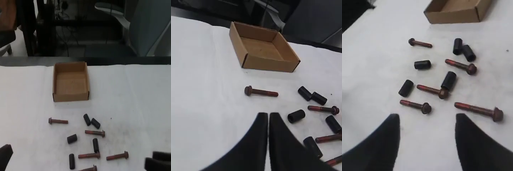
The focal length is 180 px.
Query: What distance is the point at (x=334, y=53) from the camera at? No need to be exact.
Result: 691 mm
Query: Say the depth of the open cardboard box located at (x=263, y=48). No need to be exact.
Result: 513 mm
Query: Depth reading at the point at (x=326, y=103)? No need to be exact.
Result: 419 mm
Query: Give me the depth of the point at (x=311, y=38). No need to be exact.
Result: 1027 mm
